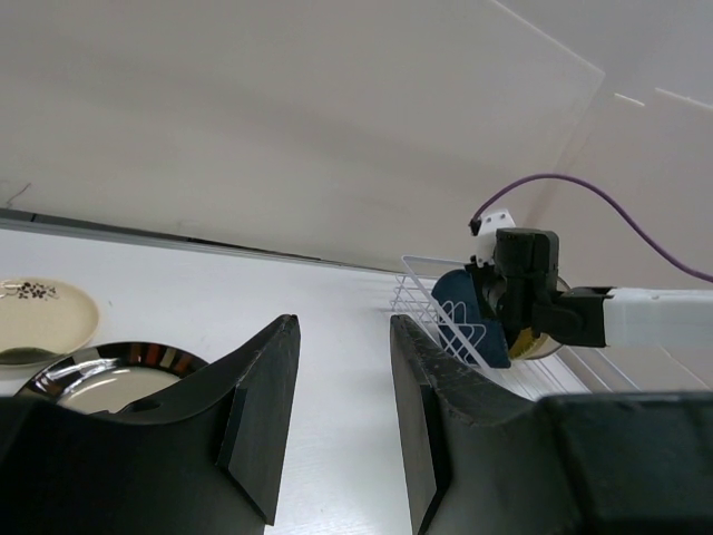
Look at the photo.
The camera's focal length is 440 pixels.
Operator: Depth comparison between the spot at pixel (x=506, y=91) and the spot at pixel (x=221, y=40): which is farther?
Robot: The spot at pixel (x=506, y=91).
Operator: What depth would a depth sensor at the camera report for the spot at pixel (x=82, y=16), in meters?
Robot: Around 0.559 meters.
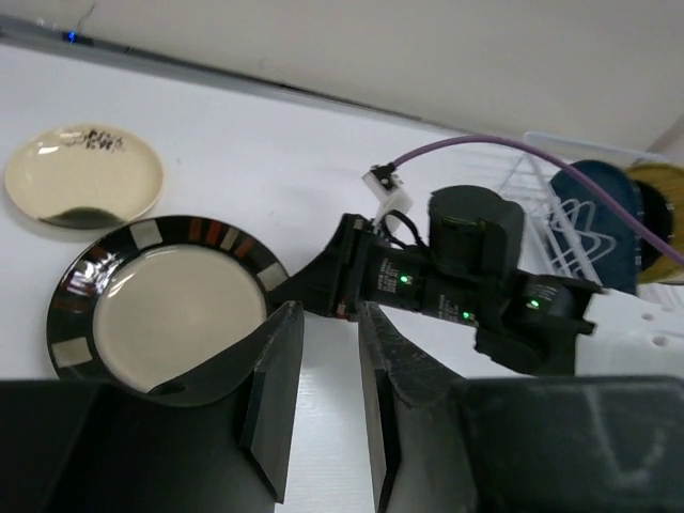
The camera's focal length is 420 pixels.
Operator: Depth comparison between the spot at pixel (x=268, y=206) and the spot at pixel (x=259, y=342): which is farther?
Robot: The spot at pixel (x=268, y=206).
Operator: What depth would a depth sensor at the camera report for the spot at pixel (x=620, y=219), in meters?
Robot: Around 0.547 meters.
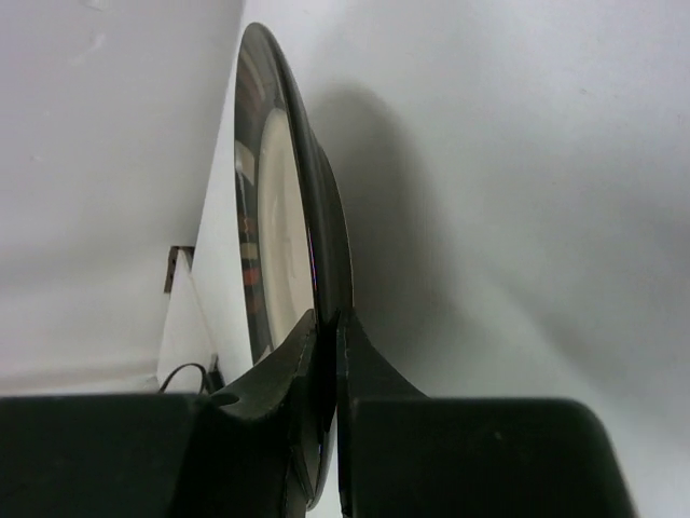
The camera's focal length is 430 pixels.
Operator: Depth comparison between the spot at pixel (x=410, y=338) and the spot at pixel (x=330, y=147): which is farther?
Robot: The spot at pixel (x=330, y=147).
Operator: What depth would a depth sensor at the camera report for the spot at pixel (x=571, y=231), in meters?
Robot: Around 0.146 meters.
